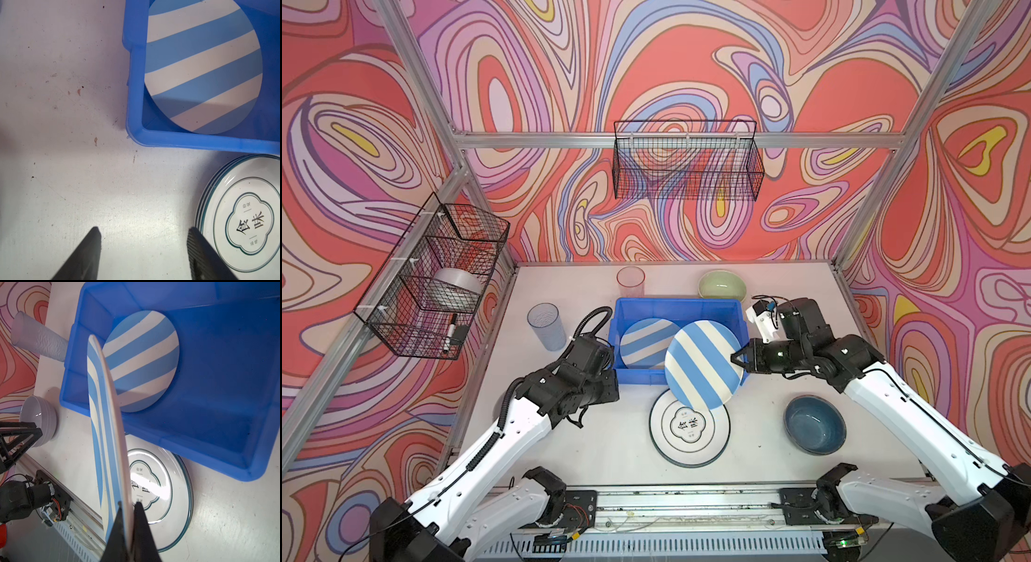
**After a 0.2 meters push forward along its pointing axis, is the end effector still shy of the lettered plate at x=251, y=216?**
no

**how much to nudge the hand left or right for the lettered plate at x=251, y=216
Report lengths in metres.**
right by 0.169 meters

